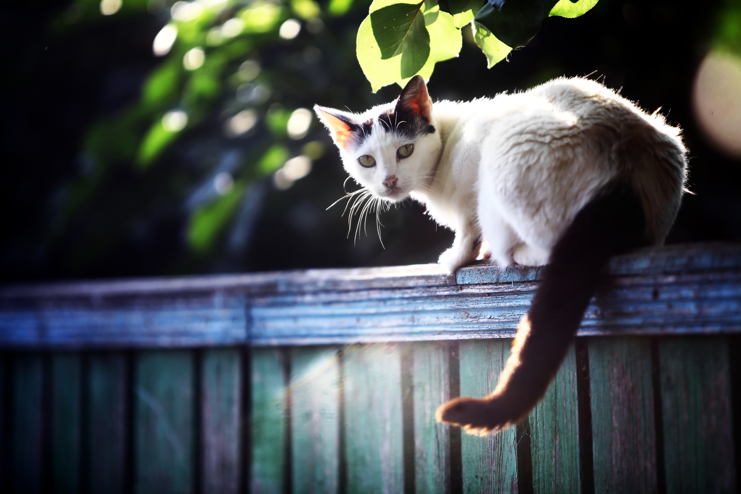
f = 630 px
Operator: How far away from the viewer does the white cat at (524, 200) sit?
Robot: Around 29.2in.
